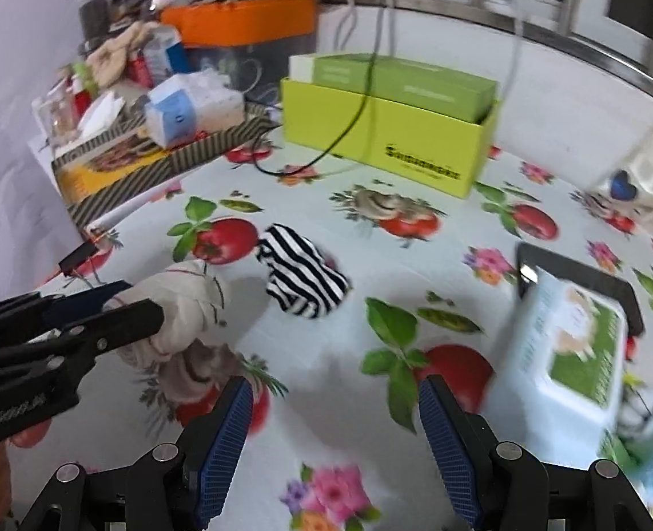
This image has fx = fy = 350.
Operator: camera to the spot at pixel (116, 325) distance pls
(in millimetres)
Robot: 140 mm
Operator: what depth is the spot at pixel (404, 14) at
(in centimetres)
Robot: 45.2 cm
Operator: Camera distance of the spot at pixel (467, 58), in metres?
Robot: 0.435 m
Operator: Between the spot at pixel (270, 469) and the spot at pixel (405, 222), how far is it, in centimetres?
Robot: 26.3 cm
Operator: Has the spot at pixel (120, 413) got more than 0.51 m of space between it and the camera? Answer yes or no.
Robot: no
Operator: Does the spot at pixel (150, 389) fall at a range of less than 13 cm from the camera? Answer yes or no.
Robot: no
